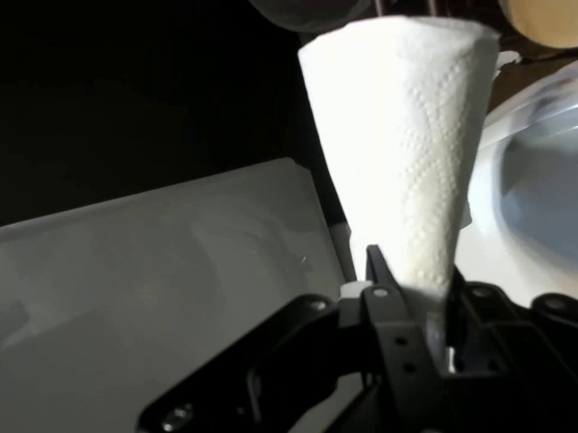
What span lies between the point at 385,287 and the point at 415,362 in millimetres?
42

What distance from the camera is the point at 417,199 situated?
0.456ft

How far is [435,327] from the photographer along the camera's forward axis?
0.136m

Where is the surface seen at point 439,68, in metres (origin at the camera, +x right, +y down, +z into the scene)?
(0.045, -0.044, 0.129)

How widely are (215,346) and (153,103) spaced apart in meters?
0.356

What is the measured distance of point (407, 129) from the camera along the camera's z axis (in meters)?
0.136

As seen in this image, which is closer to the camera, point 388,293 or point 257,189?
point 388,293

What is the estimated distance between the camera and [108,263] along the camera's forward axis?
334 millimetres

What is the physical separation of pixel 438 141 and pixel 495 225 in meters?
0.228

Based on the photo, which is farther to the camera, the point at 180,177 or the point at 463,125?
the point at 180,177

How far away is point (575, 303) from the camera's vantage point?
0.371 feet

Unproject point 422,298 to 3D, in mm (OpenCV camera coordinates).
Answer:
(43, 26, 137)

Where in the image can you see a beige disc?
(568, 20)

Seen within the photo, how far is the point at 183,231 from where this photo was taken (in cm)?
38.7

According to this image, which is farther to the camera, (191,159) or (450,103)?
(191,159)

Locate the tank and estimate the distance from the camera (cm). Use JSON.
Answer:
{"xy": [139, 300], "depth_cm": 34.7}

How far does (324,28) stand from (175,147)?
10.08 inches

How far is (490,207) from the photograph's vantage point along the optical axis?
0.330 m

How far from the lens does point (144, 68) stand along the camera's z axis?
0.602 metres
